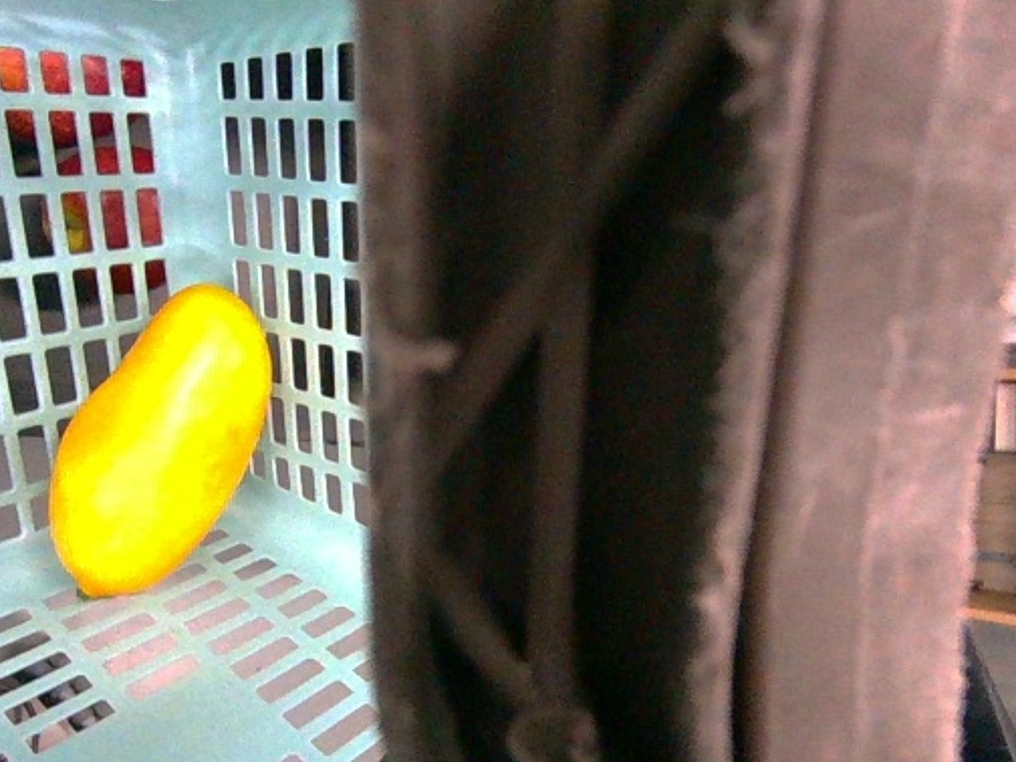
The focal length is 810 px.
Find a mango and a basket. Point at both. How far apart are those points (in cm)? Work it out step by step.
Mango: pixel (154, 450), depth ≈ 27.7 cm
Basket: pixel (95, 77), depth ≈ 28.0 cm
Gap across the image ≈ 13.3 cm
Depth gap = 28.0 − 27.7 = 0.3 cm
Total distance = √(gap across the image² + depth gap²) = √(13.3² + 0.3²) = 13.3 cm
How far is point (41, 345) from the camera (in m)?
0.28
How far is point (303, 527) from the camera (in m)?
0.33
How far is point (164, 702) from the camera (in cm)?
25.2
